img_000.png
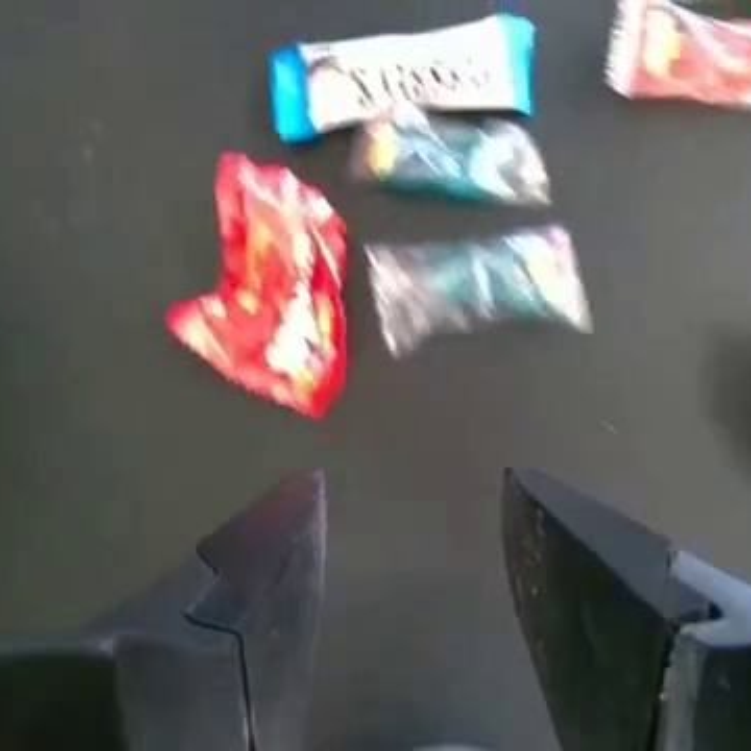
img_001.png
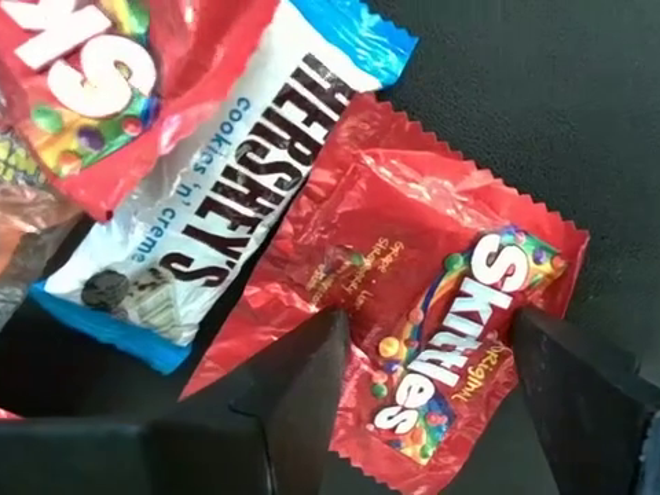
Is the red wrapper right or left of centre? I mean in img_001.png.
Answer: left
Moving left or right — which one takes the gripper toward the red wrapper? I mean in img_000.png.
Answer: left
